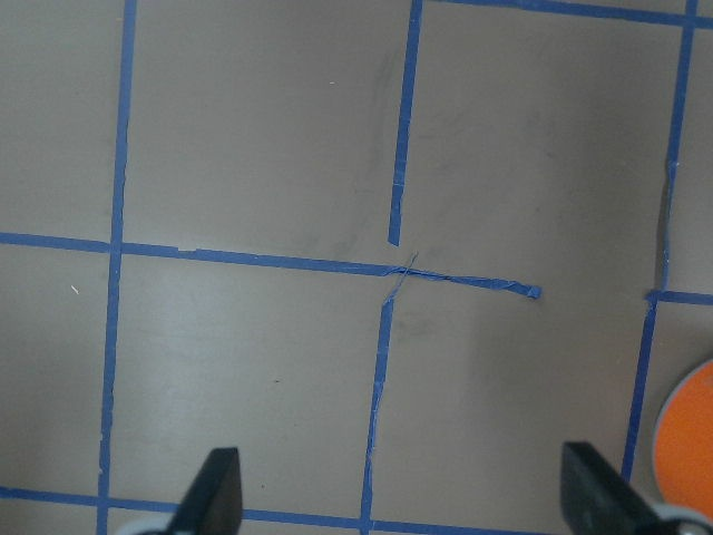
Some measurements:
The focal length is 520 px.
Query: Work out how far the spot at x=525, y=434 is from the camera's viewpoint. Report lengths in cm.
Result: 47.3 centimetres
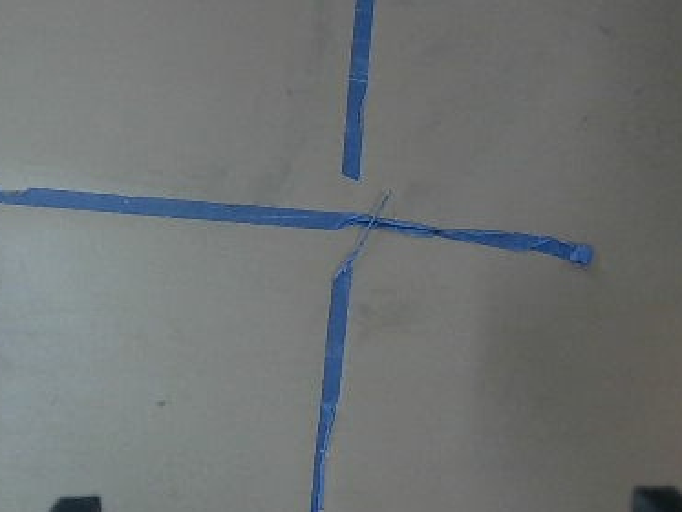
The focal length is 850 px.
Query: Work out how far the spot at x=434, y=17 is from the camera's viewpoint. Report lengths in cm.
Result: 44.9 centimetres
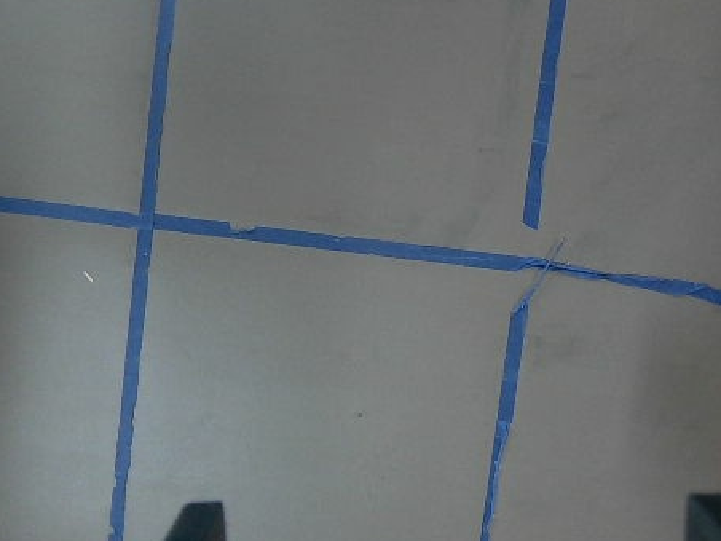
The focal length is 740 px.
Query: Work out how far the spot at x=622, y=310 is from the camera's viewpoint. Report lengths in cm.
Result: 45.7 centimetres
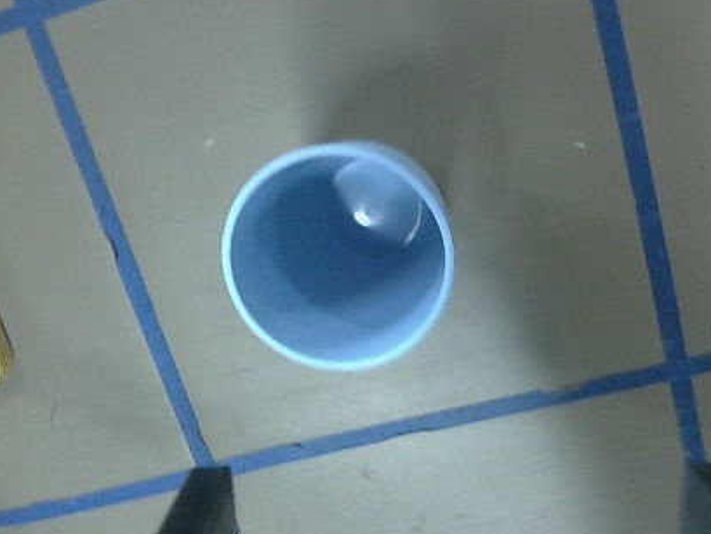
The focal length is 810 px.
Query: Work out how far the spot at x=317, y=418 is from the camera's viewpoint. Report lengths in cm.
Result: 40.1 centimetres
